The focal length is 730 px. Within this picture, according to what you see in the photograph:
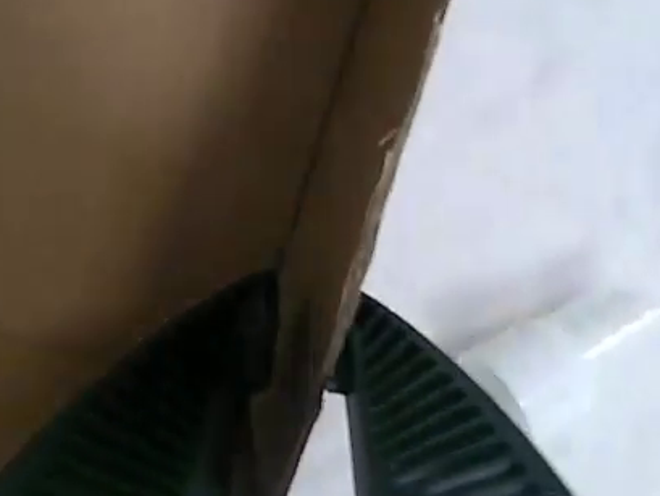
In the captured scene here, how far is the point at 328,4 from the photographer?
154mm

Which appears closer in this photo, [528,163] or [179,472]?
[179,472]

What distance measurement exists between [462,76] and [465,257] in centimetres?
4.5

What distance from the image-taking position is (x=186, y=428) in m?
0.098

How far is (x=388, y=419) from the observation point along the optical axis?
0.099 metres

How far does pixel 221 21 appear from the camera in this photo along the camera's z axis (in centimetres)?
15.1

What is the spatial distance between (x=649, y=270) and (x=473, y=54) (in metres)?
0.070

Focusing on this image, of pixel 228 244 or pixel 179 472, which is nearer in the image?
pixel 179 472

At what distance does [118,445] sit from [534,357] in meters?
0.111

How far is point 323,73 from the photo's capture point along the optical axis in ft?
0.507

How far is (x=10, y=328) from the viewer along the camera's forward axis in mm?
148

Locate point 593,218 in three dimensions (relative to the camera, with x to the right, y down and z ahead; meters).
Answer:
(0.066, -0.007, 0.183)

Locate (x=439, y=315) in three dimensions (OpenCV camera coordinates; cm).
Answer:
(2.6, 1.6, 17.4)

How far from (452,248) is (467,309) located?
0.015 m

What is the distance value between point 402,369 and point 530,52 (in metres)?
0.111

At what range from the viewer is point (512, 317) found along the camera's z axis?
177 mm

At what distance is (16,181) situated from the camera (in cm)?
14.7

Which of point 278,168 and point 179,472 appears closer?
point 179,472

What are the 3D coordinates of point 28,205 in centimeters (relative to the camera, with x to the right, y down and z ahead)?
(-6.1, -0.9, 14.8)

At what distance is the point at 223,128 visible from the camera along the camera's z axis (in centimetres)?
15.3
